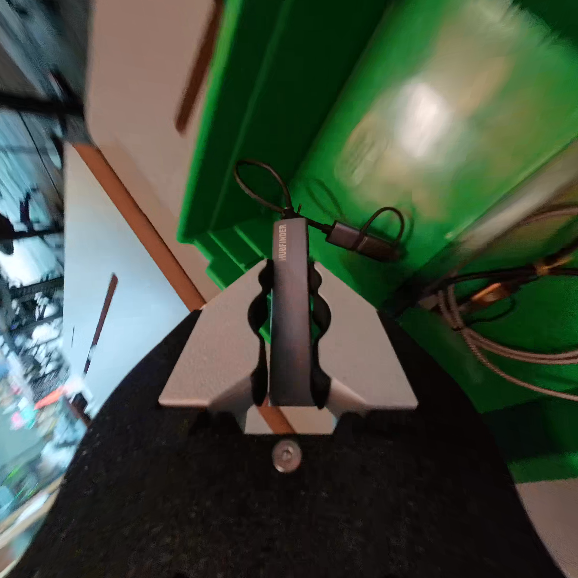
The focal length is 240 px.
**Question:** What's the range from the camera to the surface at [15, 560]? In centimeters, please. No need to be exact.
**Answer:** 344 centimeters

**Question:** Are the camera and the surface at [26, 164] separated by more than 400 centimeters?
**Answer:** No

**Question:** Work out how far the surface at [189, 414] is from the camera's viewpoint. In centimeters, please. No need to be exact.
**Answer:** 6 centimeters

